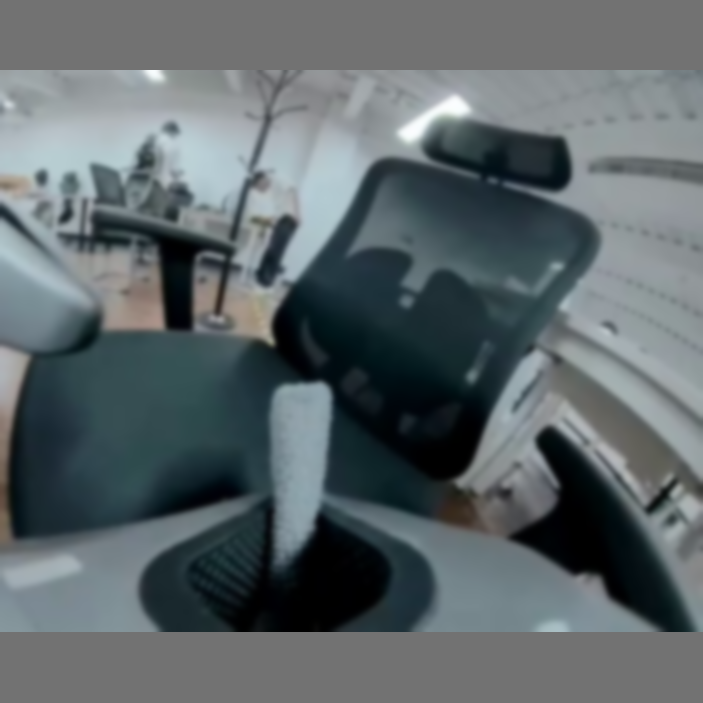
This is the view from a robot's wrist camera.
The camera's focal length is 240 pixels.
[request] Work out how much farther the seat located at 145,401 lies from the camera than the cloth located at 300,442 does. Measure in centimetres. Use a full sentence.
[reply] From the camera, the seat located at 145,401 is more distant than the cloth located at 300,442 by 10.9 centimetres.
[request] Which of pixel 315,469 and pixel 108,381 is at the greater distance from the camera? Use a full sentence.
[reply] Between pixel 108,381 and pixel 315,469, the one that lies farther from the camera is pixel 108,381.
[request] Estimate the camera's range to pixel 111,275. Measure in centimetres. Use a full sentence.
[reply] Looking through the camera, pixel 111,275 is about 149.0 centimetres away.
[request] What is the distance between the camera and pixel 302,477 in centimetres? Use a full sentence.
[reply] Pixel 302,477 has a depth from the camera of 7.9 centimetres.
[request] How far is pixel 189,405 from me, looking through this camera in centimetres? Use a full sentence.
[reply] Seen from the camera, pixel 189,405 lies at a depth of 23.0 centimetres.
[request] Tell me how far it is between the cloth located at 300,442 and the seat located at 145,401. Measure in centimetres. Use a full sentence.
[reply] The cloth located at 300,442 and the seat located at 145,401 are 23.0 centimetres apart.
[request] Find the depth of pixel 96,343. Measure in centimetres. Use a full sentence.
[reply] Pixel 96,343 is at a depth of 20.8 centimetres.
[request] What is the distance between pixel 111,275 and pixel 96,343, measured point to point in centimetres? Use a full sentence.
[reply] The segment joining pixel 111,275 and pixel 96,343 has a length of 233.5 centimetres.
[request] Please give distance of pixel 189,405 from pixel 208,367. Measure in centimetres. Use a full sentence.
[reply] Between pixel 189,405 and pixel 208,367, the distance is 9.4 centimetres.
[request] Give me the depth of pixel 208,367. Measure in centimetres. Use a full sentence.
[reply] The estimated depth of pixel 208,367 from the camera is 31.2 centimetres.
